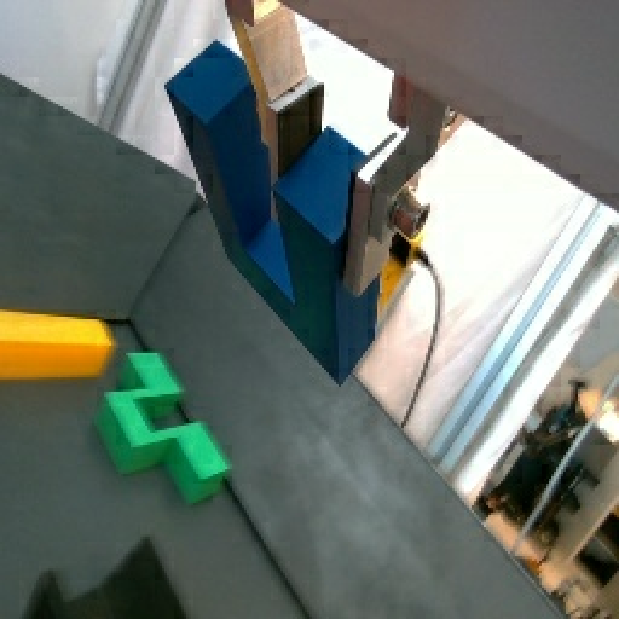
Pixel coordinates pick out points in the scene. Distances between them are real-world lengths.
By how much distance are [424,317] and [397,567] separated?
11.49 inches

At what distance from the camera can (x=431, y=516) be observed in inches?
17.47

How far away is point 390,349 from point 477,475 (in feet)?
0.611

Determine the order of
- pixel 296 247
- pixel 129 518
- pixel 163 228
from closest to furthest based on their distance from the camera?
pixel 296 247, pixel 129 518, pixel 163 228

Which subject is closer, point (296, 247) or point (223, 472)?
point (296, 247)

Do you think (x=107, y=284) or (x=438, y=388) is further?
(x=438, y=388)

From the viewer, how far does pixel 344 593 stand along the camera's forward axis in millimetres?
403

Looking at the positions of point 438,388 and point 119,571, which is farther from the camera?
point 438,388

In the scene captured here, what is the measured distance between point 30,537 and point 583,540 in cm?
417.3

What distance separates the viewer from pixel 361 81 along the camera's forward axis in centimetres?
70.3

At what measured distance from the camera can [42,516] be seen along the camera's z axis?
0.304 meters

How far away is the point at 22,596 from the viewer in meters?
0.262

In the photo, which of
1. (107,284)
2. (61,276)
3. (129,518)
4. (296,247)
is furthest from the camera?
(107,284)

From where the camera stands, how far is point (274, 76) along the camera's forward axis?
0.405ft

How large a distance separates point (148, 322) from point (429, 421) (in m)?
0.442

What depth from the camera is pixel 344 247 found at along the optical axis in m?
0.130

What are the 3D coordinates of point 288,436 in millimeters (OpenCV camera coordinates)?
(-17, 119, 483)

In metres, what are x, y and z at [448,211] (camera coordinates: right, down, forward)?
(0.233, -0.121, 0.602)

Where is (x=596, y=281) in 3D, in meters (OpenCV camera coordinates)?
(0.397, -0.031, 0.507)

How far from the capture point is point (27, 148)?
443 mm

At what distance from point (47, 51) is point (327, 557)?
95.8 cm

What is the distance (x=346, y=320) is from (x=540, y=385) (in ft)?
1.569

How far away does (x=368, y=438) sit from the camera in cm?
48.5
